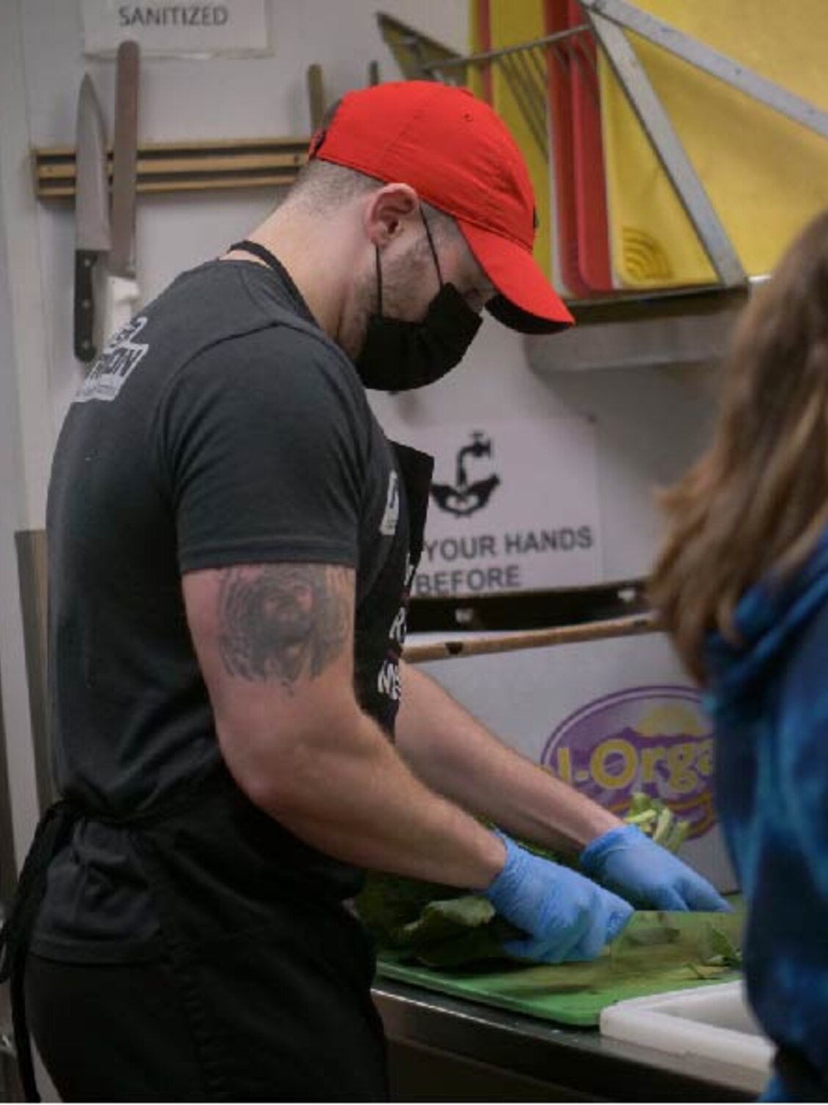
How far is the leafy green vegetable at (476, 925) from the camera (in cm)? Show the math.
Opposite edges: (368, 932), (687, 833)
Real size across the line of sight ≈ 36.3 cm
Apparent size = √((687 - 368)² + (932 - 833)²) = 334 px
Focal length ≈ 2320 px
Distance from the camera = focal length · real size / apparent size = 2320 · 36.3 / 334 = 252.1 cm
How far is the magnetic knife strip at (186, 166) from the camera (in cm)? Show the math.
Opposite edges: (32, 176), (302, 162)
Real size across the line of sight ≈ 34.6 cm
Apparent size = √((302 - 32)² + (176 - 162)²) = 270 px
Distance from the camera = focal length · real size / apparent size = 2320 · 34.6 / 270 = 297.3 cm
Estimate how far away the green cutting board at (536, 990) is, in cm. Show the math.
Opposite edges: (377, 974), (741, 911)
Real size across the line of sight ≈ 38.9 cm
Apparent size = √((741 - 377)² + (974 - 911)²) = 369 px
Distance from the camera = focal length · real size / apparent size = 2320 · 38.9 / 369 = 244.6 cm
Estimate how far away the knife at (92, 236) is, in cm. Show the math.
Opposite edges: (91, 75), (87, 365)
Real size across the line of sight ≈ 36.1 cm
Apparent size = √((91 - 87)² + (365 - 75)²) = 290 px
Distance from the camera = focal length · real size / apparent size = 2320 · 36.1 / 290 = 288.8 cm
